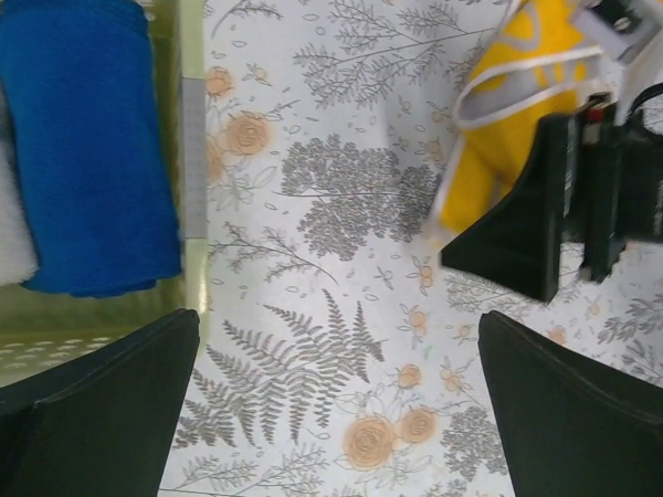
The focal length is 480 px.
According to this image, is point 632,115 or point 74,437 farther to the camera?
point 632,115

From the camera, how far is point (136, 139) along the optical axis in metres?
0.253

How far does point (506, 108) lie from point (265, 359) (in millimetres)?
263

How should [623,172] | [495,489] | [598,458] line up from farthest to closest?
[495,489] > [623,172] > [598,458]

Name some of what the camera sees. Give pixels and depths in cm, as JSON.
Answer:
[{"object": "basket", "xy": [191, 154], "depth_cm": 23.6}, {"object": "blue towel", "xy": [85, 143], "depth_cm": 23.9}, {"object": "yellow towel", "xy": [505, 109], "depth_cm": 36.7}]

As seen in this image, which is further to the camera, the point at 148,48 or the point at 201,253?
the point at 148,48

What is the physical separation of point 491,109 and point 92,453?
0.358 meters

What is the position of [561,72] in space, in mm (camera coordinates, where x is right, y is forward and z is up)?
(187, 379, 143)

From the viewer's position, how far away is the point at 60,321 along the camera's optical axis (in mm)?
292

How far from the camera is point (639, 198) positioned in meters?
0.237

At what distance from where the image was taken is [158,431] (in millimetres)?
119

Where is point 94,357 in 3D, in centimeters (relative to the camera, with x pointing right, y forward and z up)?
(-5.1, 10.3, -2.3)

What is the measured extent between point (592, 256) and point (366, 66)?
206mm

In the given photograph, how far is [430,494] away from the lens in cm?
36.4

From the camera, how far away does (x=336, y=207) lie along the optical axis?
0.343m

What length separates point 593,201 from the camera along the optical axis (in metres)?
0.240

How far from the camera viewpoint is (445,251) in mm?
306

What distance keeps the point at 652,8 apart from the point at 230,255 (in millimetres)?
269
